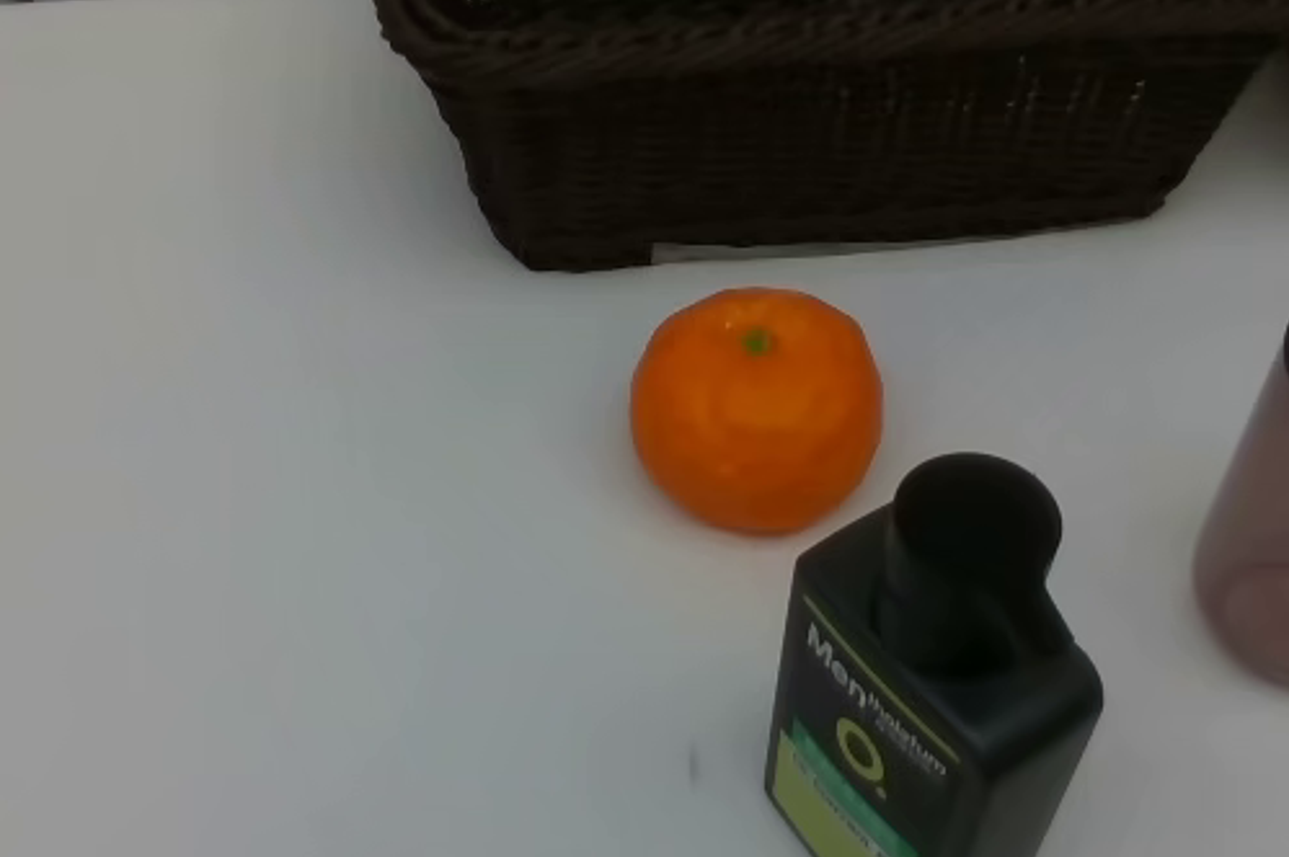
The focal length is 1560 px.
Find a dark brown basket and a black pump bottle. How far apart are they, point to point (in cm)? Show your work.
Dark brown basket: at (639, 101), depth ≈ 47.2 cm
Black pump bottle: at (938, 695), depth ≈ 31.6 cm
Gap in the image plane ≈ 17.6 cm
Depth gap = 47.2 - 31.6 = 15.6 cm
Straight-line distance = √(gap in the image plane² + depth gap²) = √(17.6² + 15.6²) = 23.5 cm
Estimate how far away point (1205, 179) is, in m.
0.570
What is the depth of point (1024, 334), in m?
0.521
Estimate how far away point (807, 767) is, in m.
0.379
